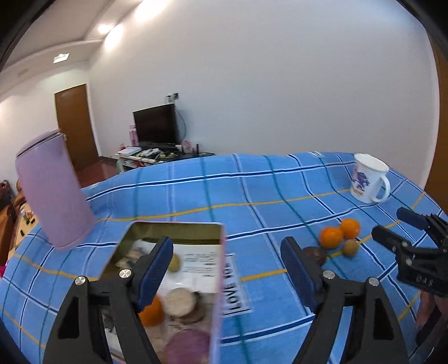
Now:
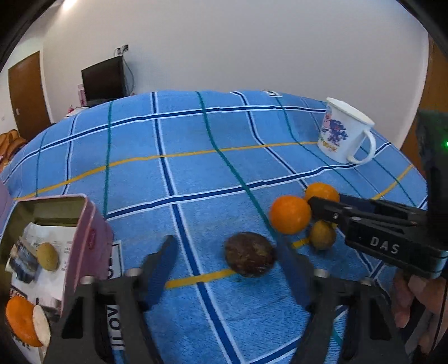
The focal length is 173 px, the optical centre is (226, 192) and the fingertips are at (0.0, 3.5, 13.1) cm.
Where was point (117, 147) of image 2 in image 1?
[214, 195]
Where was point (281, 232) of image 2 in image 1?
[326, 247]
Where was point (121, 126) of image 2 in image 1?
[214, 179]
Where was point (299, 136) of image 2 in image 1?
[337, 186]
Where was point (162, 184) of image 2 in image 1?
[255, 221]
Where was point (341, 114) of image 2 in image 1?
[364, 167]
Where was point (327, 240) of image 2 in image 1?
[352, 251]
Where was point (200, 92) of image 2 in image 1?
[267, 157]
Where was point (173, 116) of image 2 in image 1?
[253, 175]
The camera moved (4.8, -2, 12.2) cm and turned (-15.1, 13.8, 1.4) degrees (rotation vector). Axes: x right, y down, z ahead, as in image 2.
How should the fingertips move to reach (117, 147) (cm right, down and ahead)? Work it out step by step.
In image 1: (214, 195)
Lens distortion: too large to triangulate
Depth by eye: about 20.4 cm
Right of the camera: about -15.4 cm
Down from the camera: about -6.4 cm
Offset = (right, down, depth) - fingertips = (-15.4, -6.4, 20.4) - (0.0, 3.5, 13.1) = (-15.4, -9.9, 7.3) cm
Between the fingers? no
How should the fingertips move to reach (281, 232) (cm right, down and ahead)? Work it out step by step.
In image 1: (326, 247)
Lens distortion: too large to triangulate
Depth by eye: about 14.3 cm
Right of the camera: about 4.9 cm
Down from the camera: about 3.5 cm
Offset = (right, down, depth) - fingertips = (4.9, 3.5, 14.3) - (0.0, 3.5, 13.1) = (4.9, 0.0, 1.2) cm
Between the fingers? maybe
